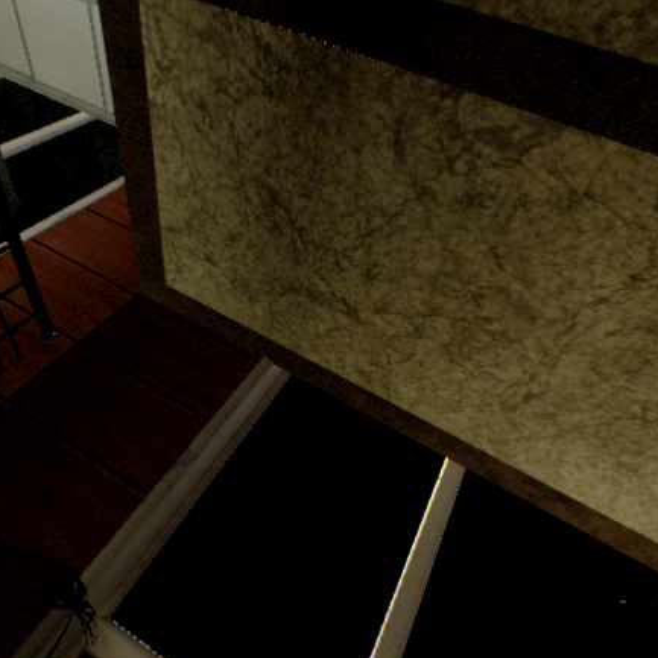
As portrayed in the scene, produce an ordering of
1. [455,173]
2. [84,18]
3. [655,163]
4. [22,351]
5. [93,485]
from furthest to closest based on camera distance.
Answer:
[84,18]
[22,351]
[93,485]
[455,173]
[655,163]

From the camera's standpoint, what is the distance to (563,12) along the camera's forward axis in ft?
4.19

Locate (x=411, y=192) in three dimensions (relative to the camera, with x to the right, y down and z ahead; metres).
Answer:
(0.32, -0.54, 1.90)

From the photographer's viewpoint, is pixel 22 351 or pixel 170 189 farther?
pixel 22 351

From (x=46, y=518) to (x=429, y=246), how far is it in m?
2.13

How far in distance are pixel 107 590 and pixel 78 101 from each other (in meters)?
4.70

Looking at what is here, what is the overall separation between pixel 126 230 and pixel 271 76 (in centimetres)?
226

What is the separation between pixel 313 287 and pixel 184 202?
2.71 ft

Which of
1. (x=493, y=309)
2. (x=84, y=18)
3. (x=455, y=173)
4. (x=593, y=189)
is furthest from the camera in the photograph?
(x=84, y=18)

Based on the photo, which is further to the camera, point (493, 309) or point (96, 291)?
point (96, 291)

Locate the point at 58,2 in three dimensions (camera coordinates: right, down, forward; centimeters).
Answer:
(-245, -296, 420)

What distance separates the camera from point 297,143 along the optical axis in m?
1.99

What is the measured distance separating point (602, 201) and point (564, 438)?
1191 mm

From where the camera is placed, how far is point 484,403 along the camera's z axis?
2432 millimetres

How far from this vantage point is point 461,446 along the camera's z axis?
8.91 feet

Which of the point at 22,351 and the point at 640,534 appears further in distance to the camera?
the point at 22,351

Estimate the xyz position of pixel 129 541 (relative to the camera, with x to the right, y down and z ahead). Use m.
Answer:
(-0.92, 0.97, 2.23)

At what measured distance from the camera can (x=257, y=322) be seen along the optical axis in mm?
2876

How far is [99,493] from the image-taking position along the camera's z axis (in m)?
2.36

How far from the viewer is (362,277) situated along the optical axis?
228cm

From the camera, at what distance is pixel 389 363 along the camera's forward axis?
257cm

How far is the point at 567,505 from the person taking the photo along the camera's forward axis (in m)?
2.62

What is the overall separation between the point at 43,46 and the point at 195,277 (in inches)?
143
